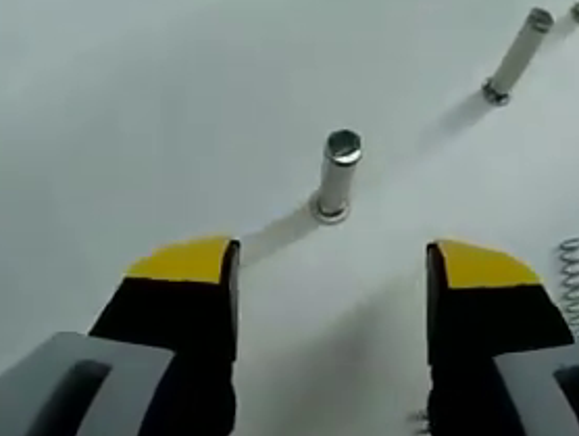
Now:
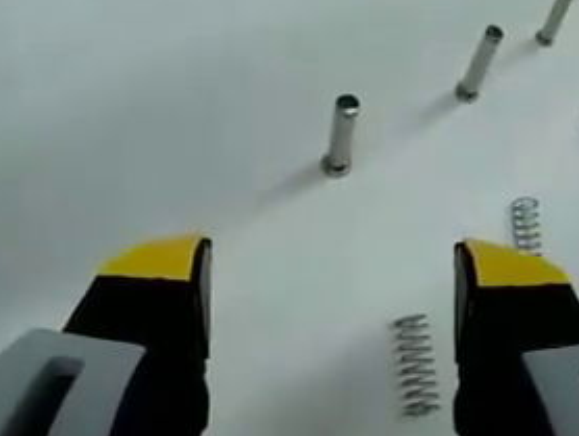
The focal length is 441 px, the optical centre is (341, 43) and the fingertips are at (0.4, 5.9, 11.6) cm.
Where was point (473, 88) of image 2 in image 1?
[505, 88]
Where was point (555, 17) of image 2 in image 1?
out of view
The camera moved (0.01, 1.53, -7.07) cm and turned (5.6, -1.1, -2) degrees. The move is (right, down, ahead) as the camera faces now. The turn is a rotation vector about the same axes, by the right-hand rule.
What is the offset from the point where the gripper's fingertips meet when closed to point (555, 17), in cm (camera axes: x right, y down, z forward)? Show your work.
Match in image 1: out of view, so can't triangulate
Depth ≈ 31.4 cm
Right of the camera ≈ 16.6 cm
Down from the camera ≈ -2.0 cm
Offset = (right, down, depth) − fingertips = (16.6, -2.0, 31.4) − (0.4, 5.9, 11.6) = (16.2, -7.9, 19.8) cm
Between the fingers? no
